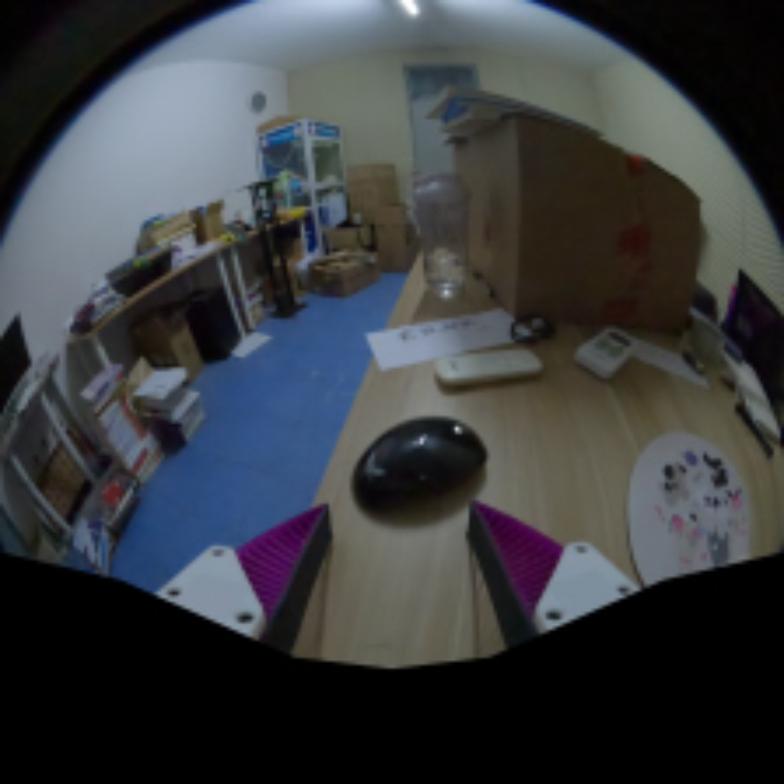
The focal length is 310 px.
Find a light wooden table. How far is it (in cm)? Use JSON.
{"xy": [561, 439], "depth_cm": 24.6}
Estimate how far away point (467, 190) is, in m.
0.407
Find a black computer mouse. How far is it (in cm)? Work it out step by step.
Location: (421, 463)
Edges: (356, 481), (476, 441)
Span in pixels = sqrt((476 - 356)**2 + (481 - 441)**2) = 126 px
Real span ~ 9.3 cm
Distance = focal length * real span / span in pixels = 310 * 9.3 / 126 = 22.9 cm
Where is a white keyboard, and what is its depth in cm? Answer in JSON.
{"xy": [488, 365], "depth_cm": 32.0}
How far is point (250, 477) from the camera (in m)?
1.140
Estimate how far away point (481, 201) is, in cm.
47.6
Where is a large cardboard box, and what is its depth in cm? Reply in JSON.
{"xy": [579, 211], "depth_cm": 30.1}
